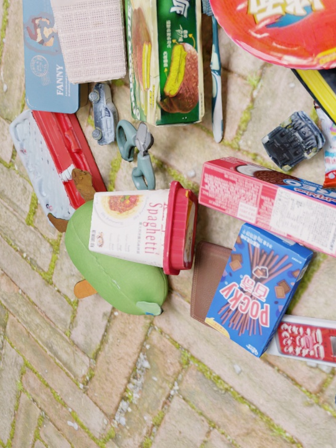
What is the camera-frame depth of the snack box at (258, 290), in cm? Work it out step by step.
Edges: (286, 238), (235, 343)
Physical size across the view ≈ 14.1 cm
Size in pixels = √((286 - 235)² + (343 - 238)²) = 117 px
Focal length ≈ 570 px
Depth = focal length × physical size / size in pixels = 570 × 14.1 / 117 = 68.7 cm
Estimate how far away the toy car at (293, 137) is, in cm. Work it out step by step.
Edges: (271, 160), (315, 124)
Physical size across the view ≈ 6.1 cm
Size in pixels = √((315 - 271)² + (160 - 124)²) = 57 px
Depth = focal length × physical size / size in pixels = 570 × 6.1 / 57 = 61.0 cm
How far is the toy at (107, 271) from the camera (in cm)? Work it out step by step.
Edges: (71, 175), (165, 299)
Physical size across the view ≈ 23.5 cm
Size in pixels = √((165 - 71)² + (299 - 175)²) = 156 px
Depth = focal length × physical size / size in pixels = 570 × 23.5 / 156 = 85.9 cm
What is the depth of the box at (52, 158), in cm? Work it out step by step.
Edges: (25, 109), (70, 217)
Physical size across the view ≈ 19.4 cm
Size in pixels = √((70 - 25)² + (217 - 109)²) = 117 px
Depth = focal length × physical size / size in pixels = 570 × 19.4 / 117 = 94.5 cm
